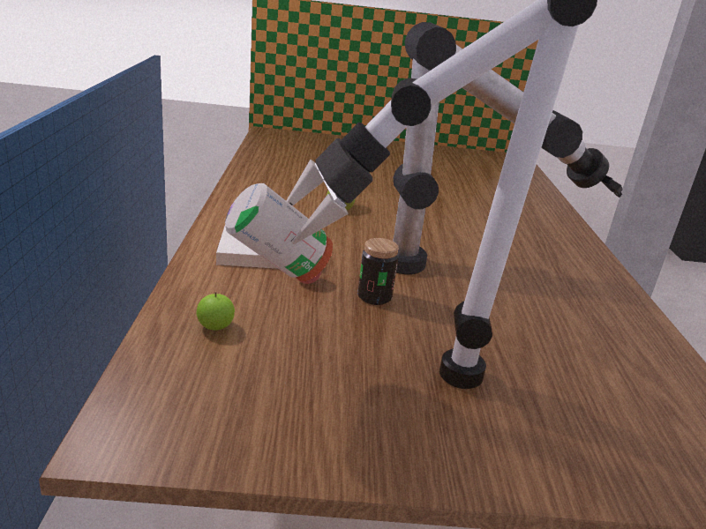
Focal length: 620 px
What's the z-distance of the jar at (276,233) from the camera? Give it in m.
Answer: 0.88 meters
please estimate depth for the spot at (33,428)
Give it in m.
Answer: 1.46 meters
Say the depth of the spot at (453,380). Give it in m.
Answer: 0.99 meters
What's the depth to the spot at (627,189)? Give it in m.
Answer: 2.56 meters
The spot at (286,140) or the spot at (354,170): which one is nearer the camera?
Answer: the spot at (354,170)
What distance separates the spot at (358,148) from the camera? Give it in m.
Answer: 0.86 meters
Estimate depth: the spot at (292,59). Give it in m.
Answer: 2.17 meters
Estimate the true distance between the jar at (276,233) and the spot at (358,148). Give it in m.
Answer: 0.17 meters
